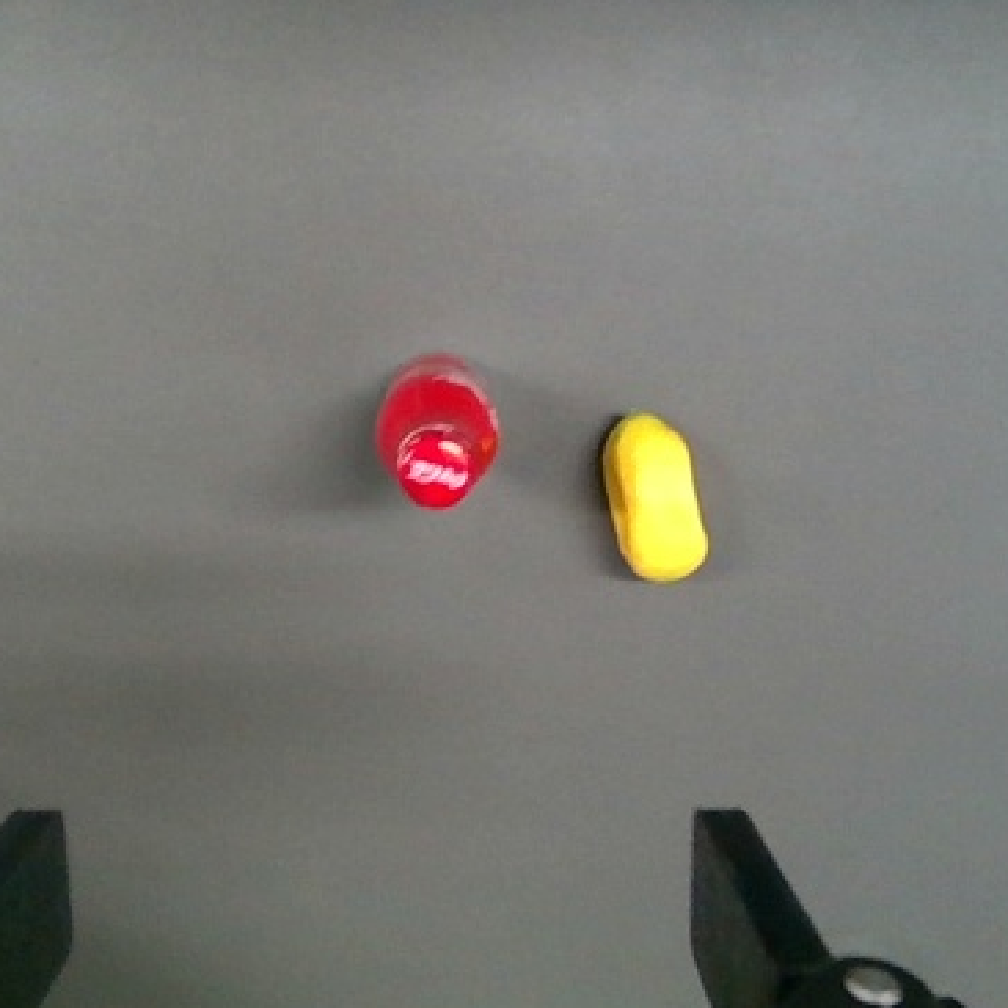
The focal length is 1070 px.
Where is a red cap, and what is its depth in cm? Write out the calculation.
Location: (436, 453)
Edge pixels: (433, 428), (433, 505)
Size in the image = 505 − 428 = 77 px
True size ≈ 2.8 cm
Depth = focal length × true size / size in the image = 1070 × 2.8 / 77 = 38.9 cm
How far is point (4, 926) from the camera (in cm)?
12.0
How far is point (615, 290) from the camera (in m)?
0.545
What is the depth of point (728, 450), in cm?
56.0
